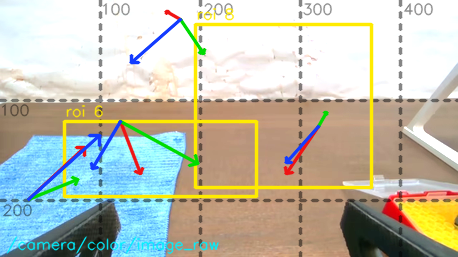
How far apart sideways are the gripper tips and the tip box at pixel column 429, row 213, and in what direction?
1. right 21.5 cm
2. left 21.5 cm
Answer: 1. right 21.5 cm
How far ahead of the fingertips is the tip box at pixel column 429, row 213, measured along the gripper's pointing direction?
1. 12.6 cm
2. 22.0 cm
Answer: 1. 12.6 cm
